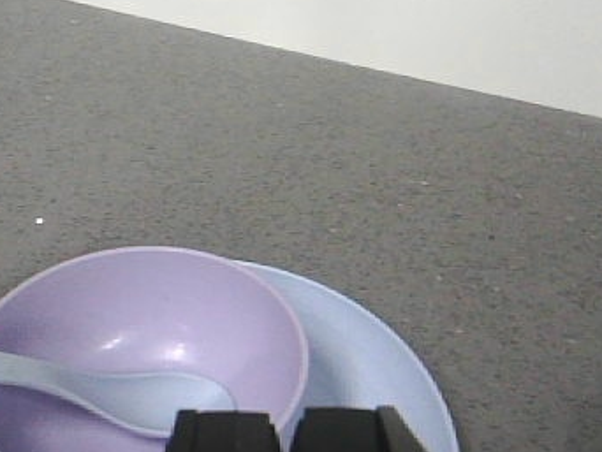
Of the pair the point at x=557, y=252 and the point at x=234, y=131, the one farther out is the point at x=234, y=131.
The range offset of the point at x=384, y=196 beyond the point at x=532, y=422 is 6 inches.
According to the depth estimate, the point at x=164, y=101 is 25 inches from the camera.
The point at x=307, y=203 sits 21 inches from the camera.
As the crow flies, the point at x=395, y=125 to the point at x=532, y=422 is 11 inches.
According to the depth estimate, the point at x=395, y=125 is 25 inches from the camera.
